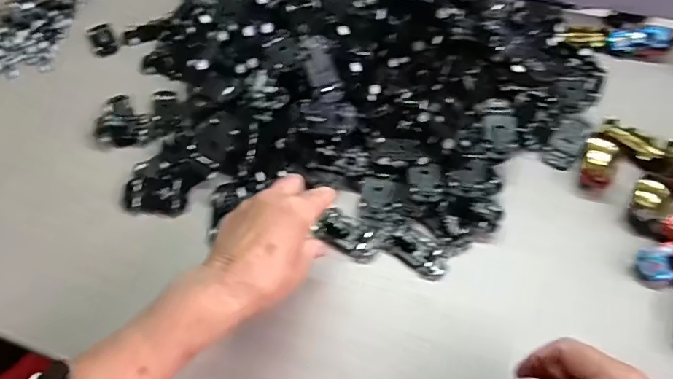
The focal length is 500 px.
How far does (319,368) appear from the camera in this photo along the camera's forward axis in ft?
1.271

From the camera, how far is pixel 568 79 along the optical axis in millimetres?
566

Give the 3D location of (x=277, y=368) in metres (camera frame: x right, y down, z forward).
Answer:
(-0.045, 0.134, 0.379)

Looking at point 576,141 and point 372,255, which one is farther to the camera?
point 576,141

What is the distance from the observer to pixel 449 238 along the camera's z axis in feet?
1.491

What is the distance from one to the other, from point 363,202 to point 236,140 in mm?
141

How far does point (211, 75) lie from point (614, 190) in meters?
0.417

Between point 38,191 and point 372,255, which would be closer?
point 372,255

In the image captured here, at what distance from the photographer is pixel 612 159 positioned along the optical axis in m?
0.503

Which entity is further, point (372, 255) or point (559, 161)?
point (559, 161)

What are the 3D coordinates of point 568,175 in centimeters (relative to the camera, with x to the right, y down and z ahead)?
(22.8, -1.5, 50.1)

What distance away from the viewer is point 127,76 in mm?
593

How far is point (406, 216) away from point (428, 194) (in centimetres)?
2.9

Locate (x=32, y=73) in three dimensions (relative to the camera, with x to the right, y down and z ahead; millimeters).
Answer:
(-377, -144, 589)

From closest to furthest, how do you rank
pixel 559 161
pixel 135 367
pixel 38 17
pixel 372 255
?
1. pixel 135 367
2. pixel 372 255
3. pixel 559 161
4. pixel 38 17

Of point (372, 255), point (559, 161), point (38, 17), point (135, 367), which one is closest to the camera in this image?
point (135, 367)

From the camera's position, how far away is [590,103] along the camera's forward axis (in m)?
0.551

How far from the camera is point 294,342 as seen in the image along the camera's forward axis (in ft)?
1.276

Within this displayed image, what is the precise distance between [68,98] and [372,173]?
36.1 cm

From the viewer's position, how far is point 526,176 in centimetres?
49.9

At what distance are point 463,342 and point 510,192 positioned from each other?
0.527 ft

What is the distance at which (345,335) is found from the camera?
15.83 inches

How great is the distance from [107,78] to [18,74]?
11.7 cm
